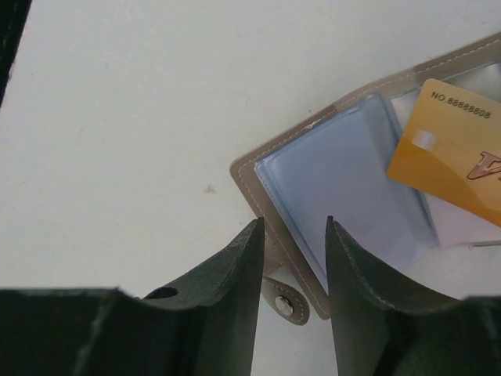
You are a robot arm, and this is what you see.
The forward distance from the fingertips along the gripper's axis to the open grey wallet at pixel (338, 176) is 1.0 in.
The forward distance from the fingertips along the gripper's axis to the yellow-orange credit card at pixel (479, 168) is 0.6 in.
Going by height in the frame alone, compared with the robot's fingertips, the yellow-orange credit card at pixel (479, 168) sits higher.
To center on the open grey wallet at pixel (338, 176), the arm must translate right.
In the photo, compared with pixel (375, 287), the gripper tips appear higher.
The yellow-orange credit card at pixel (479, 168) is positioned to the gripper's right.
